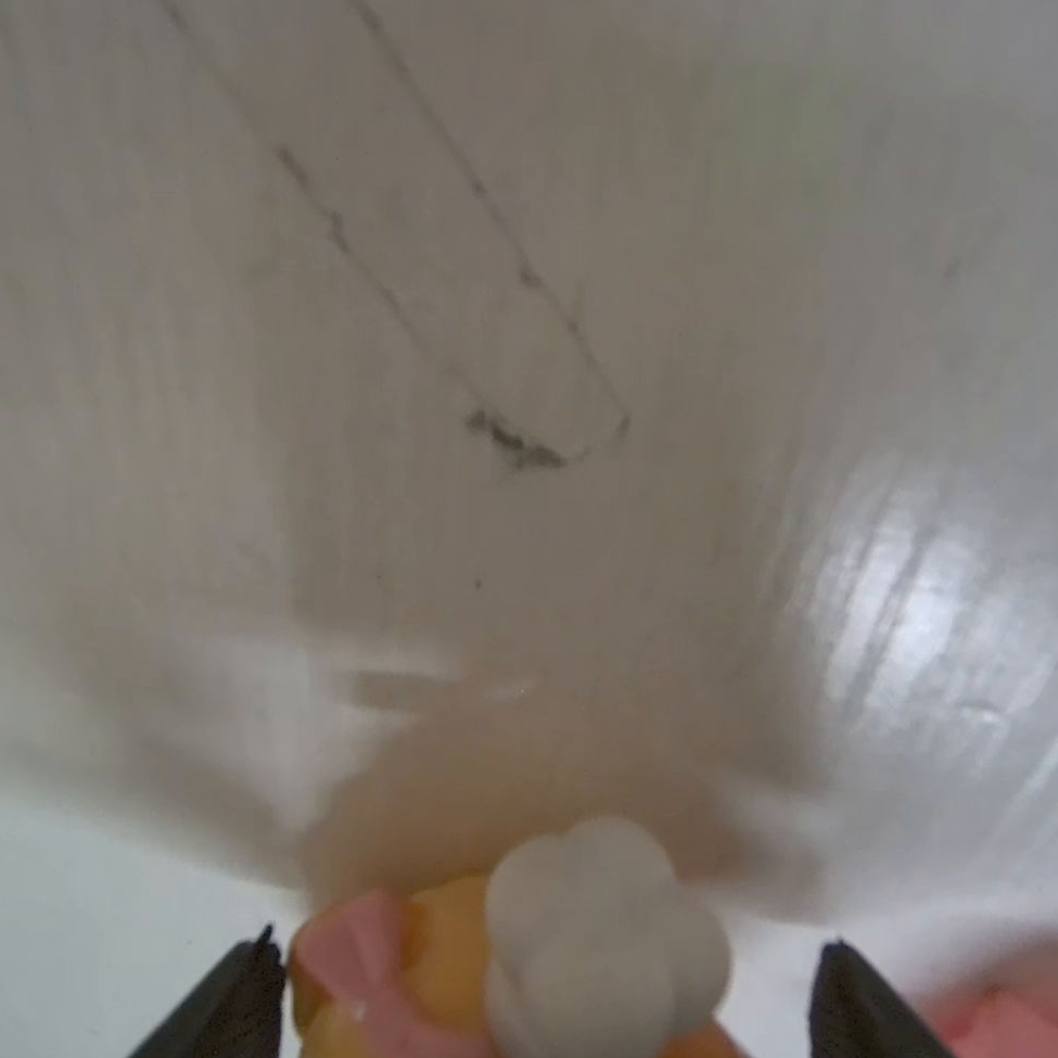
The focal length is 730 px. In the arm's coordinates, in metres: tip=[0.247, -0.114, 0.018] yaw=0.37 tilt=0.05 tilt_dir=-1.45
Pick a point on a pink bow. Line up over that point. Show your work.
Pink bow: at (349, 946)
Where the gripper would land: (546, 982)
Gap right in the picture ≈ -0.024 m
Gap up in the picture ≈ 0.010 m
Picture right, in the arm's axes = (cos(yaw), sin(yaw)) = (cos(0.37), sin(0.37)) = (0.932, 0.362)
Picture up, in the arm's axes = (-sin(yaw), cos(yaw)) = (-0.362, 0.932)
Move = gap right · picture right + gap up · picture up = -0.024 · (0.932, 0.362) + 0.010 · (-0.362, 0.932) = (-0.026, 0.001) m
New position = tip + move = (0.247, -0.114) + (-0.026, 0.001) = (0.221, -0.113) m
Length of the move = √((-0.026)² + 0.001²) = 0.026 m
Lined up before moving (within 0.02 m)? 0.026 ≥ 0.02, so no
